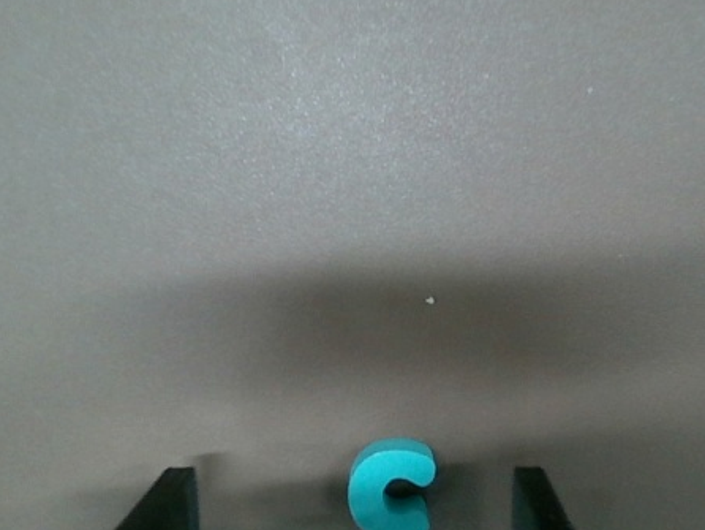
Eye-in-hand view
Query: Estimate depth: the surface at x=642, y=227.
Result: 14.8 centimetres from the camera.
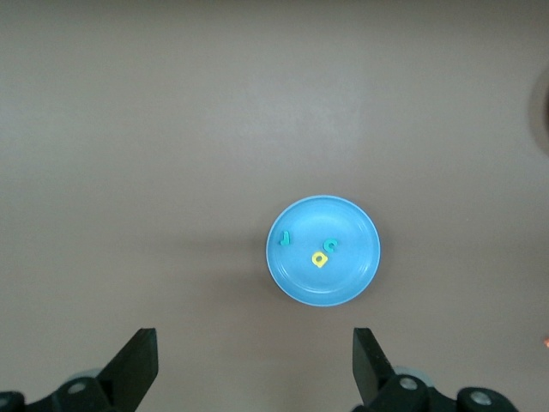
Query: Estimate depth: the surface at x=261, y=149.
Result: 58.4 centimetres from the camera.
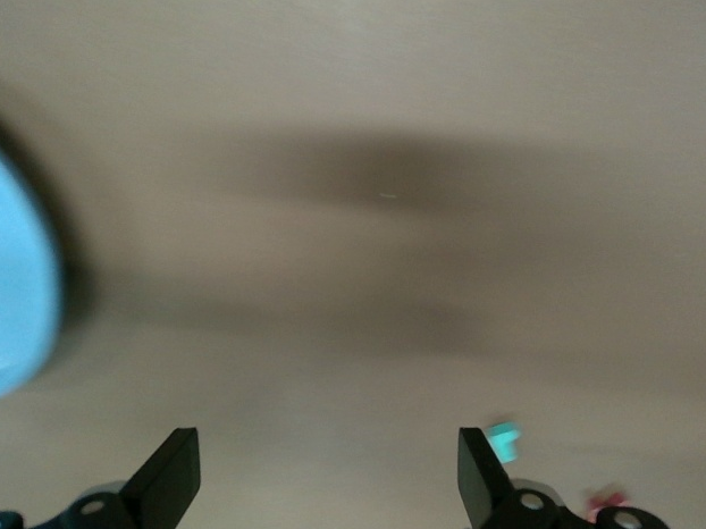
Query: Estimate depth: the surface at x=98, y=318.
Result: 25.5 centimetres from the camera.
